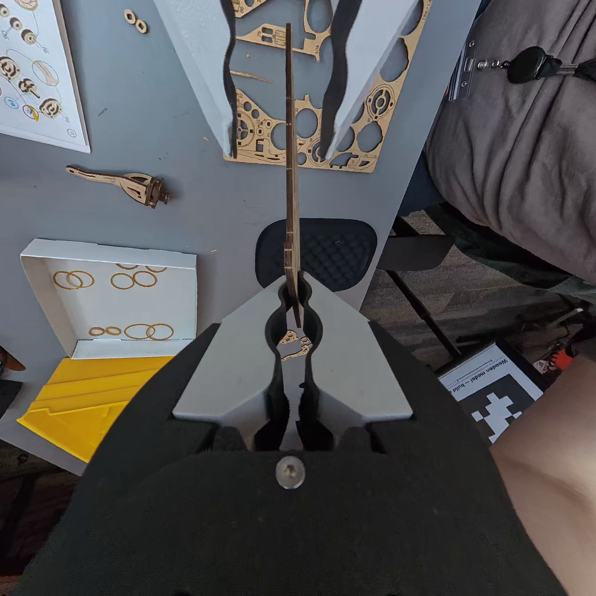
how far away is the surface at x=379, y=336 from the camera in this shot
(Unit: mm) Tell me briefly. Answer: The surface at x=379, y=336 is at a depth of 89 mm.
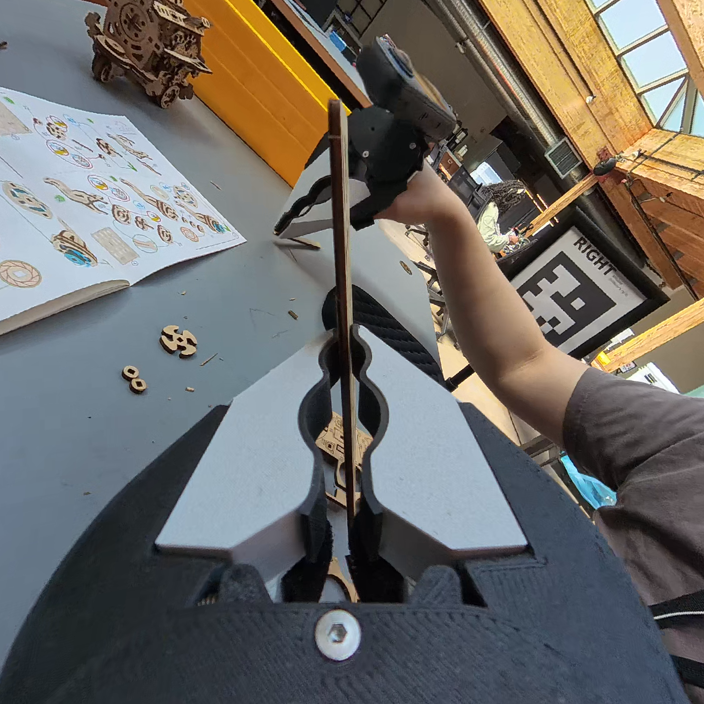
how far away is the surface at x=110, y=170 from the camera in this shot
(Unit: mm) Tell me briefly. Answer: The surface at x=110, y=170 is at a depth of 271 mm.
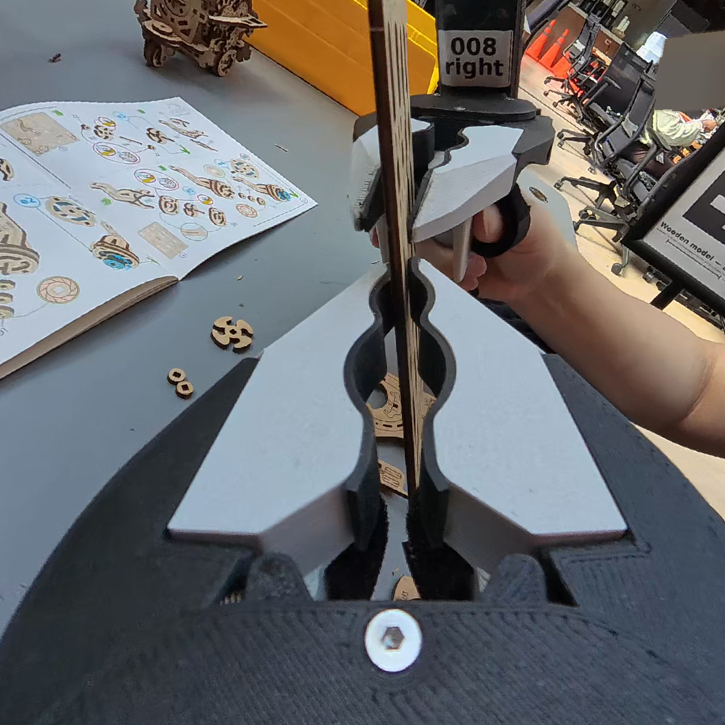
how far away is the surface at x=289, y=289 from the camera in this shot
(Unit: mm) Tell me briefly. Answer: The surface at x=289, y=289 is at a depth of 305 mm.
